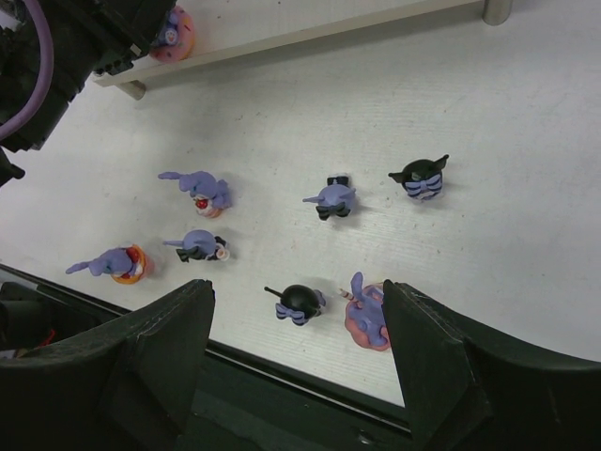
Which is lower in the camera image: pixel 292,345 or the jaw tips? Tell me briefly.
In the camera image, pixel 292,345 appears lower than the jaw tips.
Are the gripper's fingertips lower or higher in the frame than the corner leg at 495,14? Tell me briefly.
In the frame, the gripper's fingertips appear lower than the corner leg at 495,14.
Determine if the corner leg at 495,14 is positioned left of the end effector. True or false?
False
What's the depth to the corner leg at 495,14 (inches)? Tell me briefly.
Close to 14.0 inches.
